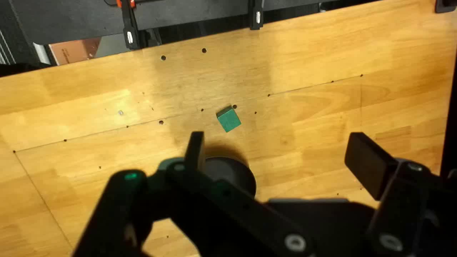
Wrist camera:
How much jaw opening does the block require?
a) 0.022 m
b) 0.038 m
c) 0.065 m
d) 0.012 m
b)
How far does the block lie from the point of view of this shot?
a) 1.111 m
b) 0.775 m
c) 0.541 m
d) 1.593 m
c)
